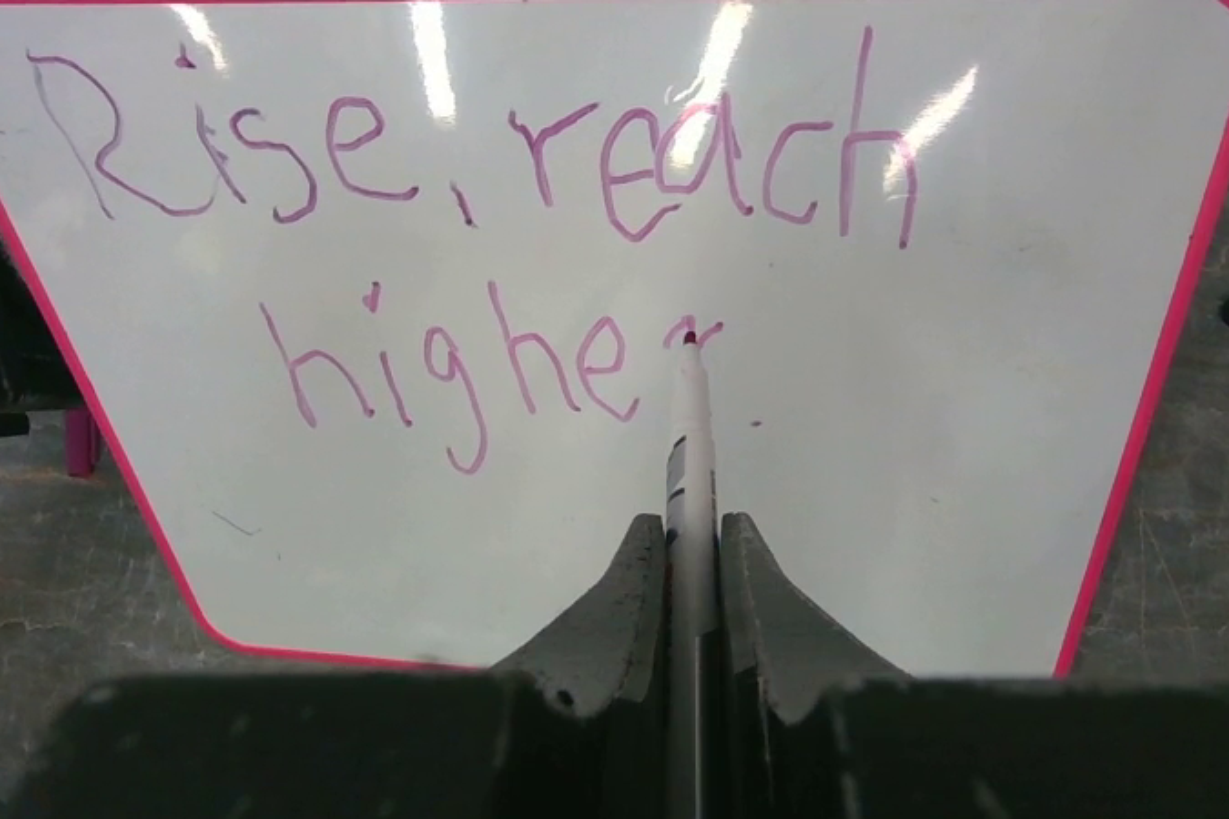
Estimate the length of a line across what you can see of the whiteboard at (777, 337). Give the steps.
Physical span ~ 41.7 cm
Endpoints: (59, 337), (1175, 337)
Span in pixels = 1175 - 59 = 1116 px
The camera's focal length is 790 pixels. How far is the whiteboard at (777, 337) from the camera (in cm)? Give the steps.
Distance = focal length * physical span / span in pixels = 790 * 41.7 / 1116 = 29.5 cm
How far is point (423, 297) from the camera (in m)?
0.28
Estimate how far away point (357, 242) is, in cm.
27.5
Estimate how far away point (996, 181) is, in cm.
23.7
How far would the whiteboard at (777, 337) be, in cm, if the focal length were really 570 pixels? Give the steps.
Distance = focal length * physical span / span in pixels = 570 * 41.7 / 1116 = 21.3 cm
